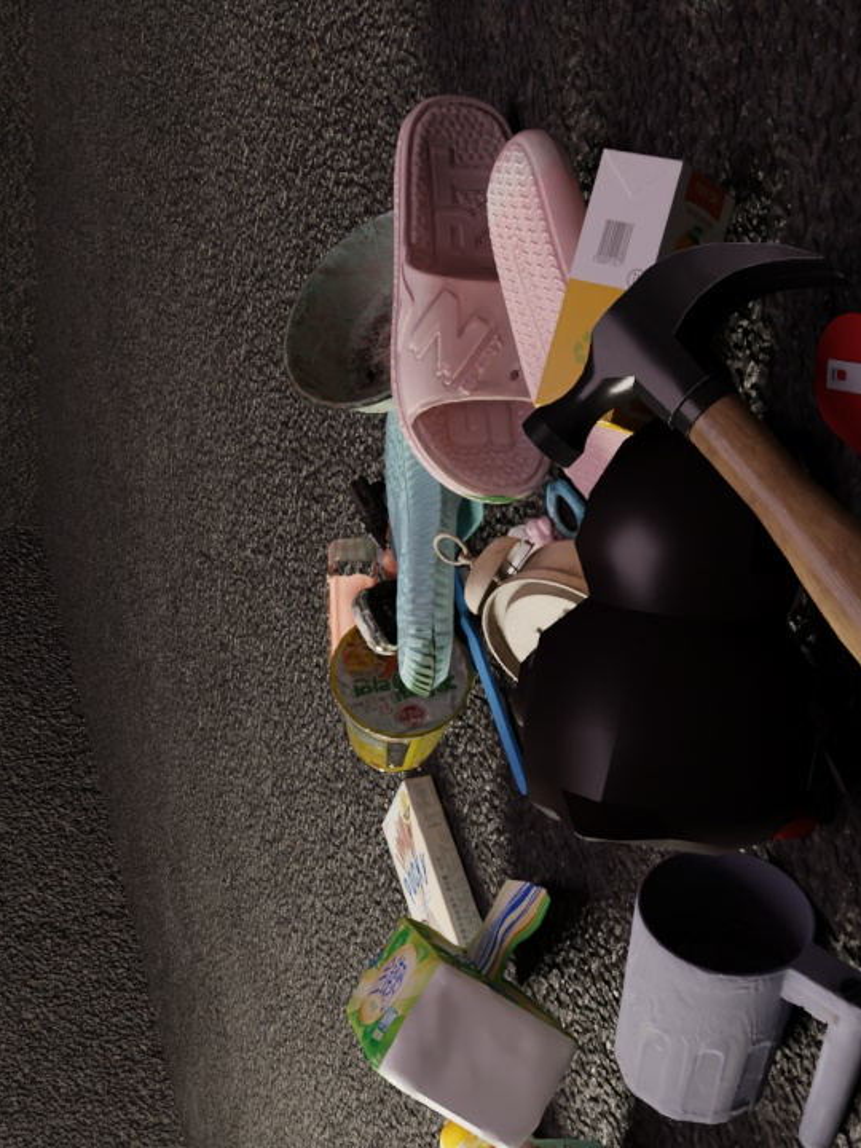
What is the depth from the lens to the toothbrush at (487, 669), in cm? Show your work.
Edge pixels: (454, 587), (528, 793)
Actual span across the view ≈ 14.9 cm
Span in pixels = sqrt((528 - 454)^2 + (793 - 587)^2) = 219 px
Focal length ≈ 1460 px
Distance from the camera = focal length * actual span / span in pixels = 1460 * 14.9 / 219 = 99.3 cm
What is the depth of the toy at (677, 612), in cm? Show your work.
Edge pixels: (661, 425), (661, 843)
Actual span across the view ≈ 18.1 cm
Span in pixels = 843 - 425 = 418 px
Distance from the camera = focal length * actual span / span in pixels = 1460 * 18.1 / 418 = 63.2 cm
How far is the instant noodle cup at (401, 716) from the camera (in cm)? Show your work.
Edge pixels: (358, 630), (359, 757)
Actual span across the view ≈ 9.3 cm
Span in pixels = sqrt((359 - 358)^2 + (757 - 630)^2) = 127 px
Distance from the camera = focal length * actual span / span in pixels = 1460 * 9.3 / 127 = 106.9 cm
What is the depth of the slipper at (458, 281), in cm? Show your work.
Edge pixels: (438, 96), (481, 501)
Actual span across the view ≈ 23.3 cm
Span in pixels = sqrt((481 - 438)^2 + (501 - 96)^2) = 407 px
Distance from the camera = focal length * actual span / span in pixels = 1460 * 23.3 / 407 = 83.6 cm
